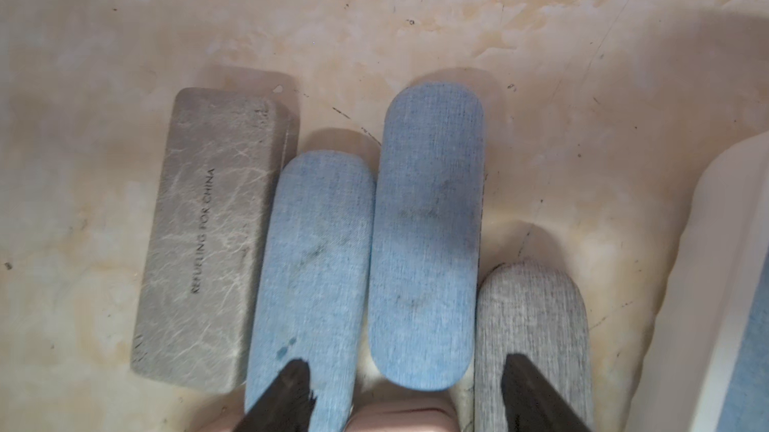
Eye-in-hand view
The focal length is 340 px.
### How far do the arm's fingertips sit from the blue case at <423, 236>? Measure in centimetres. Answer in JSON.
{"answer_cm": 9.4}

